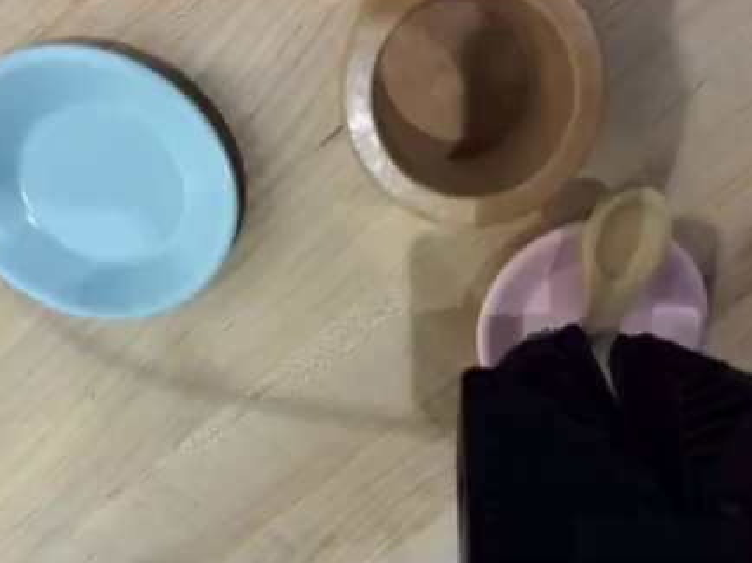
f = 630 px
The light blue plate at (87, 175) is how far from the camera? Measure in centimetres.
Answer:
18.5
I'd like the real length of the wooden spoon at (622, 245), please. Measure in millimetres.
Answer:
42
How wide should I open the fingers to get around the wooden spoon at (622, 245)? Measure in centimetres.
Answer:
2.6
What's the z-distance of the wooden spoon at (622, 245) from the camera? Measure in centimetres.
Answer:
20.7
